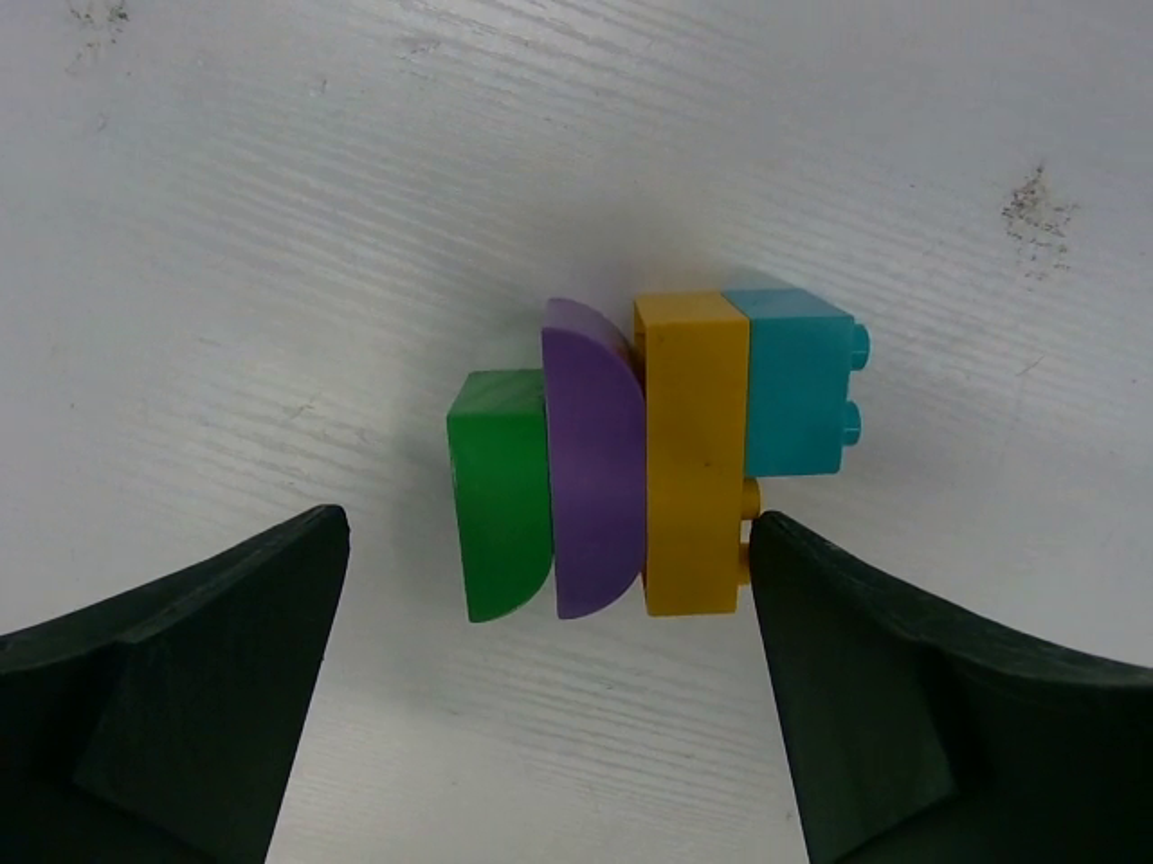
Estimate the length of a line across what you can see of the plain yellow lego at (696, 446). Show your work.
Actual size ≈ 6.6 cm
Endpoints: (690, 294), (704, 612)
Size in pixels = sqrt((704 - 690)^2 + (612 - 294)^2) = 318 px
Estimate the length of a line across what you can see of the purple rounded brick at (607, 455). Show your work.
Actual size ≈ 1.8 cm
Endpoints: (550, 459), (644, 454)
Size in pixels = sqrt((644 - 550)^2 + (459 - 454)^2) = 94 px
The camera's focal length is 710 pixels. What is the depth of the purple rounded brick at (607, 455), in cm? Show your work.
Depth = focal length * actual size / size in pixels = 710 * 1.8 / 94 = 13.6 cm
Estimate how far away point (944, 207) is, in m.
0.149
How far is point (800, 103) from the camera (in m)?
0.142
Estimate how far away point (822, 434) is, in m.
0.135
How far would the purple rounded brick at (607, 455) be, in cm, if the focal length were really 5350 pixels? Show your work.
Depth = focal length * actual size / size in pixels = 5350 * 1.8 / 94 = 102.4 cm
